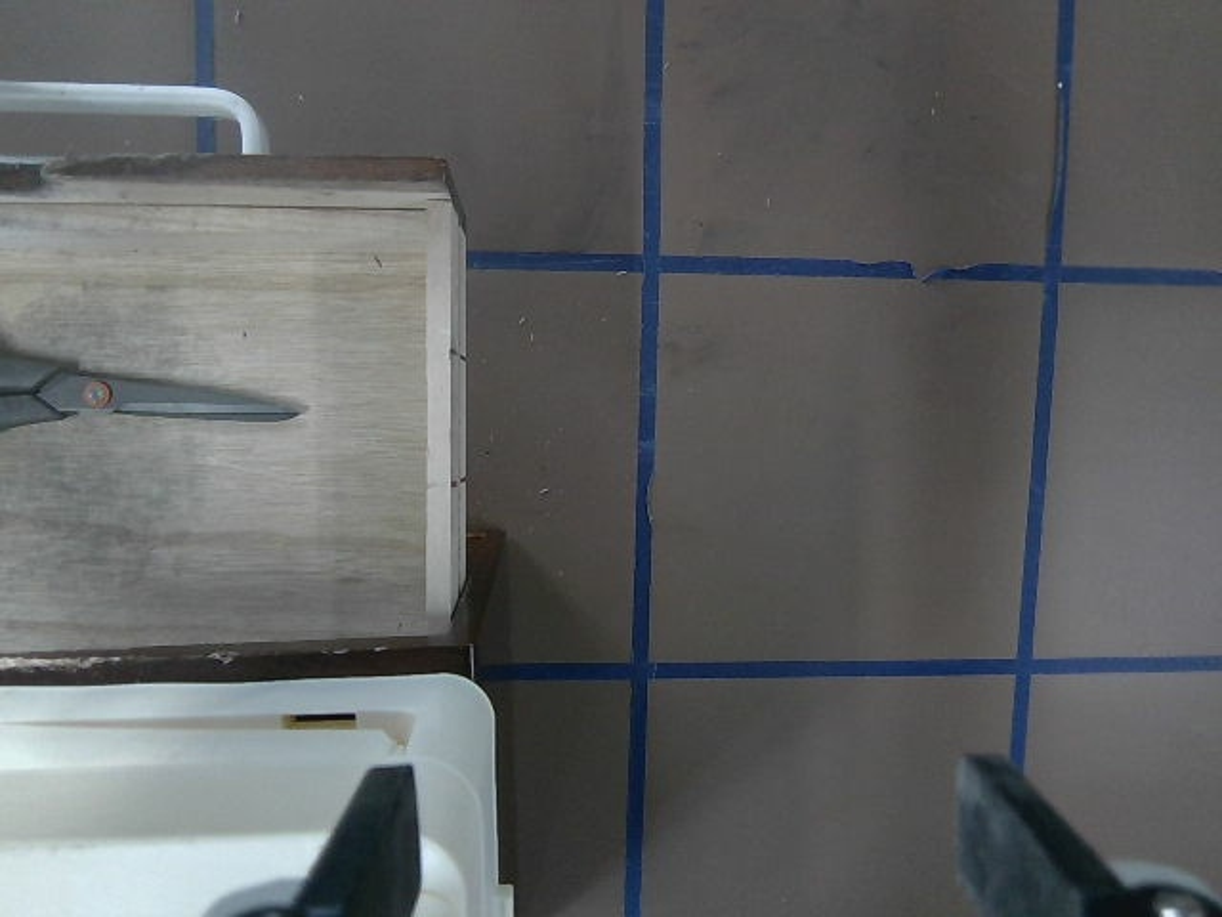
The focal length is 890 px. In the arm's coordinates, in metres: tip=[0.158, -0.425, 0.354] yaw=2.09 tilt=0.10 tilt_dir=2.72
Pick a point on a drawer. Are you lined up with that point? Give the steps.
Drawer: at (230, 478)
Going straight down, the gripper lands at: (591, 534)
Offset right in the picture ≈ -0.159 m
Offset up in the picture ≈ 0.046 m
Picture right, in the arm's axes = (cos(yaw), sin(yaw)) = (cos(2.09), sin(2.09)) = (-0.496, 0.868)
Picture up, in the arm's axes = (-sin(yaw), cos(yaw)) = (-0.868, -0.496)
Move = offset right · picture right + offset up · picture up = -0.159 · (-0.496, 0.868) + 0.046 · (-0.868, -0.496) = (0.039, -0.161) m
Target = tip + move = (0.158, -0.425) + (0.039, -0.161) = (0.197, -0.586) m
Length of the move = √(0.039² + (-0.161)²) = 0.166 m
Lined up (within 0.02 m)? 0.166 ≥ 0.02, so no
